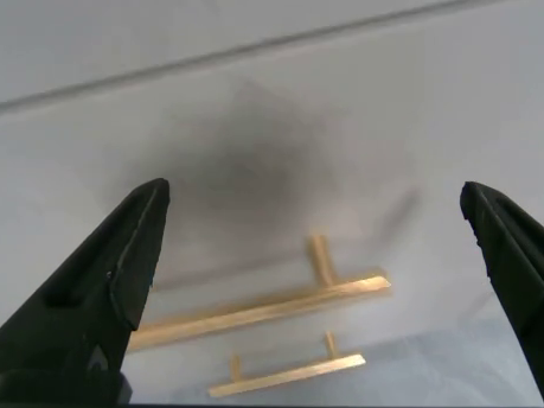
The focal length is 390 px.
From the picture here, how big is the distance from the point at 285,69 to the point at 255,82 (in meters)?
0.010

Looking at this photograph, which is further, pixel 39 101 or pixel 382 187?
pixel 382 187

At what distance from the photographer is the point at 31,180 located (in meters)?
0.139

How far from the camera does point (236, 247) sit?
0.181 m

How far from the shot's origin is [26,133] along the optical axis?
0.409ft

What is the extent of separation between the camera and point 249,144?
0.451 feet

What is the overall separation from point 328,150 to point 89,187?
0.089 meters

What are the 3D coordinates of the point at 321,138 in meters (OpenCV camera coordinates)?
(0.018, -0.024, 0.139)

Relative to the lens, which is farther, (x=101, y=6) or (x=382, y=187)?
(x=382, y=187)

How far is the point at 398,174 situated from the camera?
157 mm

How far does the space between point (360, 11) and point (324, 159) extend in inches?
2.09

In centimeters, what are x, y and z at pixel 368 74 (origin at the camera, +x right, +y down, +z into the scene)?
(3.1, -4.2, 12.3)

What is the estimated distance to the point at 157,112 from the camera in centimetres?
12.4

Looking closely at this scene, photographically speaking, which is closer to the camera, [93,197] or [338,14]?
[338,14]

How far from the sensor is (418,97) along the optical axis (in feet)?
0.427

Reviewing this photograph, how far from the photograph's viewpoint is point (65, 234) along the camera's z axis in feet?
0.525

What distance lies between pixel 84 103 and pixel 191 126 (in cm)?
3.2

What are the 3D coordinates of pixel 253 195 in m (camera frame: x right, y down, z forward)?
(-0.007, -0.004, 0.156)

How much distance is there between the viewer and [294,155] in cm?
14.4

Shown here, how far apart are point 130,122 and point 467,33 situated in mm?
110

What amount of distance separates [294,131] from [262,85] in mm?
21
